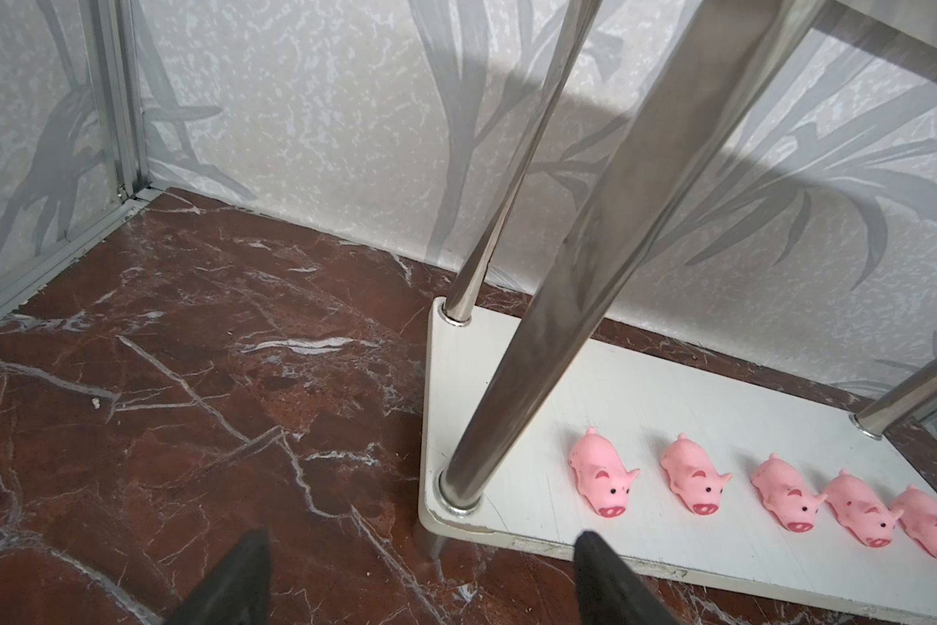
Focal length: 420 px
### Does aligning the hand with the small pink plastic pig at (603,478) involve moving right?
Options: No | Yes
Yes

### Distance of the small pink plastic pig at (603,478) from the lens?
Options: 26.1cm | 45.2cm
26.1cm

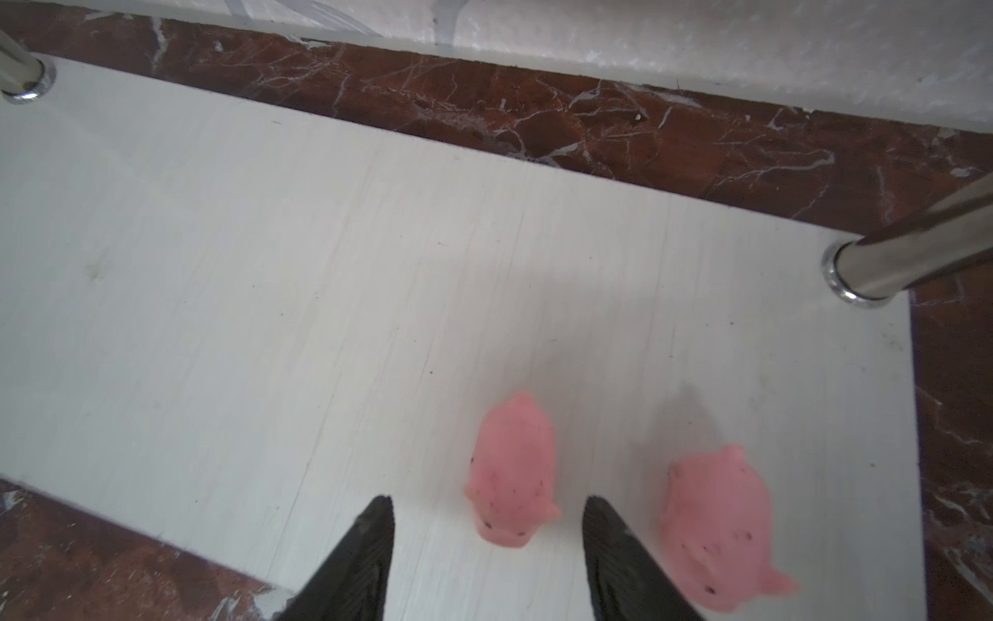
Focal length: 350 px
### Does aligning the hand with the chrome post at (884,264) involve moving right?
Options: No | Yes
Yes

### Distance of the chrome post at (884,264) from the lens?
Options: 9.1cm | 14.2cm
14.2cm

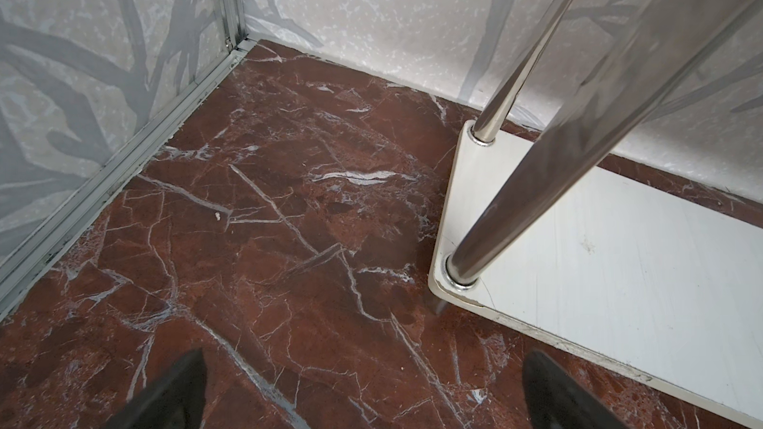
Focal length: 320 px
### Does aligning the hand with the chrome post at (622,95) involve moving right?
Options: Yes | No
Yes

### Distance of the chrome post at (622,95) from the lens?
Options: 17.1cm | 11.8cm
11.8cm

